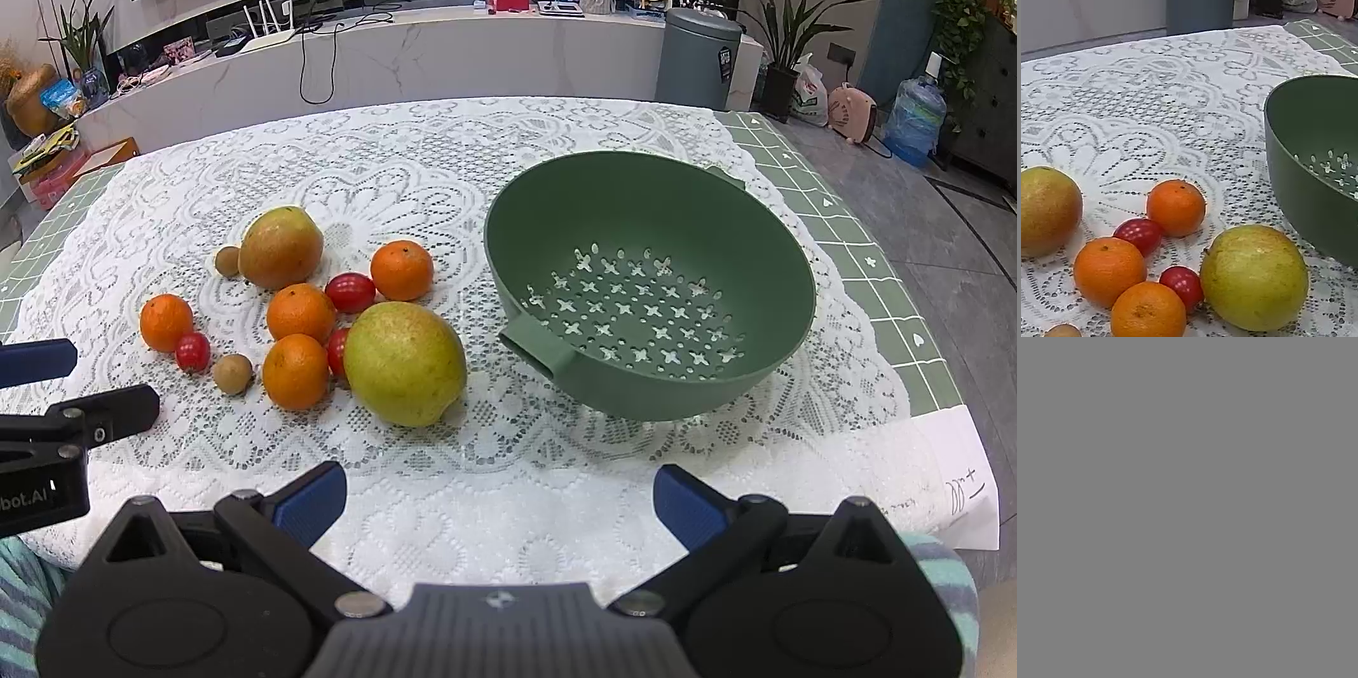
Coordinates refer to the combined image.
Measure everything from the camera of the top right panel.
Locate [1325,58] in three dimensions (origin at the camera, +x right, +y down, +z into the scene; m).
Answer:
(0.207, -0.167, 0.674)

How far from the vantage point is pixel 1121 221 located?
0.37 m

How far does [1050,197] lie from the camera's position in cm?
30.8

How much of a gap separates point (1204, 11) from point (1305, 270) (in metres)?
1.49

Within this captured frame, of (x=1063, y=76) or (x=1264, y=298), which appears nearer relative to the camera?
(x=1264, y=298)

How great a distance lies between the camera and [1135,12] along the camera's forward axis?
174.6cm

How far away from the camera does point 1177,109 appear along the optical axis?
516 mm

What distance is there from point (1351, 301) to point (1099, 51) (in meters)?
0.47

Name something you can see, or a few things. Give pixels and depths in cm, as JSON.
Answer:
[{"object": "reddish mango", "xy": [1037, 211], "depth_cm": 30.2}, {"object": "green-yellow mango", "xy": [1254, 277], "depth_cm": 26.4}]

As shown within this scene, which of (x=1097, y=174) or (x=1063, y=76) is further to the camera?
(x=1063, y=76)

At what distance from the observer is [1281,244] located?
277 mm

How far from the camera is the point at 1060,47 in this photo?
1.67 metres

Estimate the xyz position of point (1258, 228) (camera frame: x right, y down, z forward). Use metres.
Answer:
(0.043, 0.035, 0.284)

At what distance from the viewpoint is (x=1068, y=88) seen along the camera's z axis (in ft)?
1.79

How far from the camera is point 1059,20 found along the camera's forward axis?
1612mm

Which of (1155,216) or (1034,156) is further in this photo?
(1034,156)

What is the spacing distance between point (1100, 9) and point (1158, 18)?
246 mm

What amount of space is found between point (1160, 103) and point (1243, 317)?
309 mm
